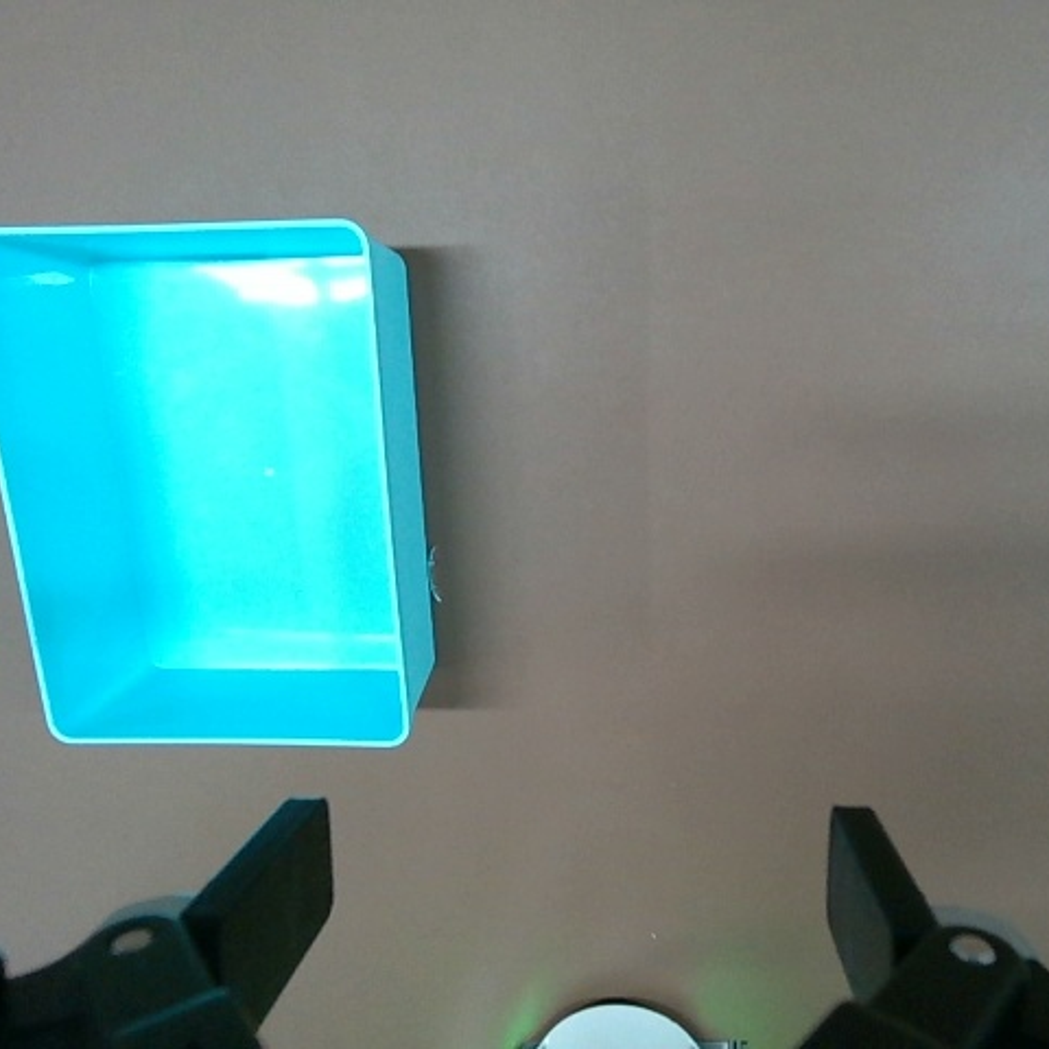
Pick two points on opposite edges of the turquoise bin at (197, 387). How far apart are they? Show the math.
Actual span: about 25.6 cm
Edges: (5, 501), (419, 468)
Apparent span = sqrt((419 - 5)^2 + (501 - 468)^2) = 415 px
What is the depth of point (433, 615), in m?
0.626
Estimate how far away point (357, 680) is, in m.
0.627
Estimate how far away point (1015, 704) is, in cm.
62.7
